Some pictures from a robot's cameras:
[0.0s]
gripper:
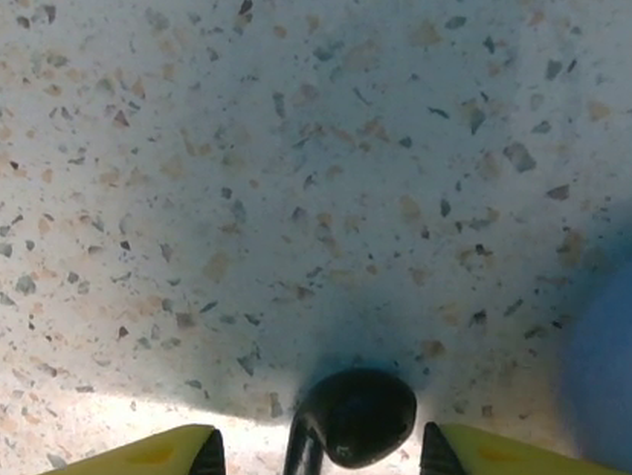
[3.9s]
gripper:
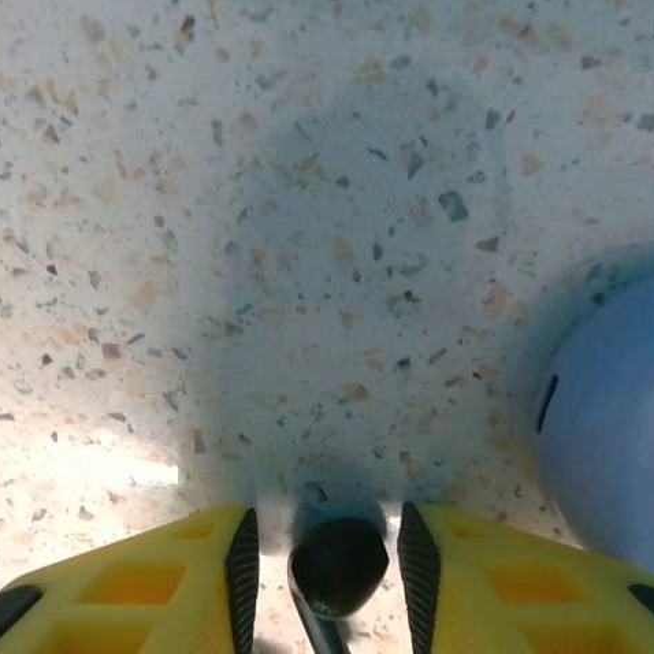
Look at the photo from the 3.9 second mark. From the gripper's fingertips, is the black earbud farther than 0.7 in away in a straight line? No.
